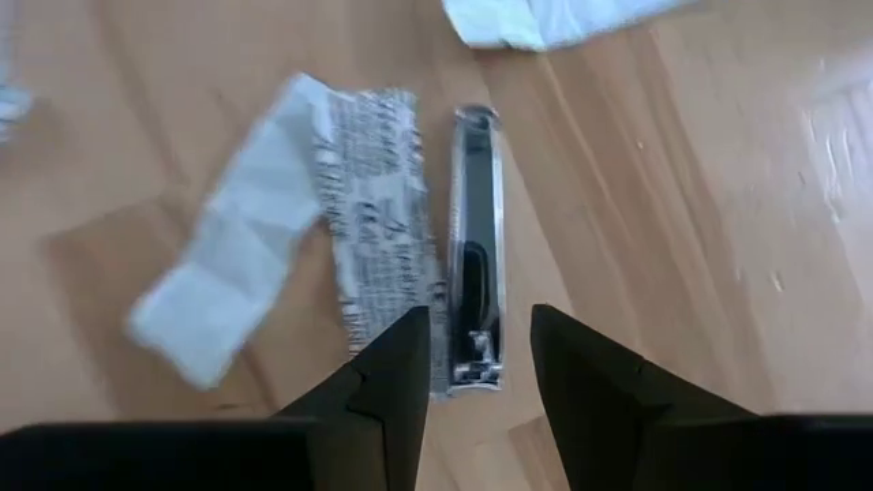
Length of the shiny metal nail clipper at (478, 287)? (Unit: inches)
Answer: 3 in.
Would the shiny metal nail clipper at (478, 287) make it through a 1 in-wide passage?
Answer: Yes.
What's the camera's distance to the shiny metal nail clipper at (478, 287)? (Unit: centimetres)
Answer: 12 cm.
